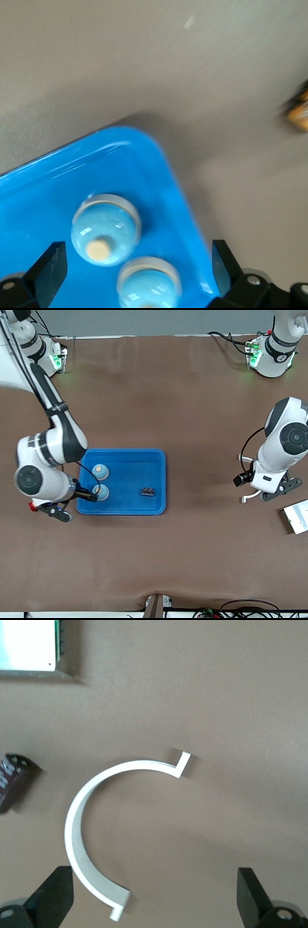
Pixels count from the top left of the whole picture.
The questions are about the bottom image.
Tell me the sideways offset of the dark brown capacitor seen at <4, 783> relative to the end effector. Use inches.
left by 6.2
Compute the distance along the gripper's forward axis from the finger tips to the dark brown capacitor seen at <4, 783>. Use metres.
0.119
